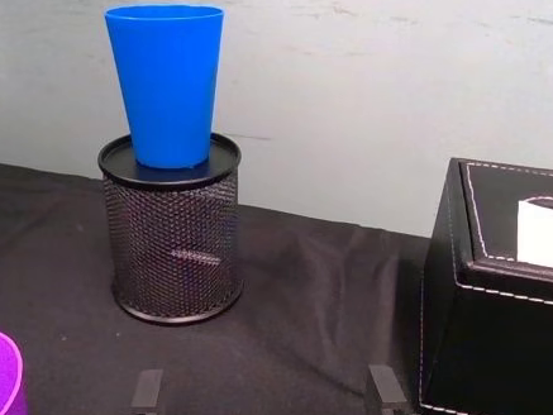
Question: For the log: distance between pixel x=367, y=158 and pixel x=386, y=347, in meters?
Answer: The distance is about 0.452 m.

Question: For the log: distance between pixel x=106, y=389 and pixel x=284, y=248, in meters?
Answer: The distance is about 0.175 m.

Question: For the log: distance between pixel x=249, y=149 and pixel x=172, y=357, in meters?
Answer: The distance is about 0.505 m.

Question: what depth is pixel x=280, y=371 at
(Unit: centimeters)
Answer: I'd estimate 27.6 cm.

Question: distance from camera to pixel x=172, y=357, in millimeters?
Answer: I'd estimate 280 mm.

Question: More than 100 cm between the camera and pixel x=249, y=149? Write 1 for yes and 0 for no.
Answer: 0

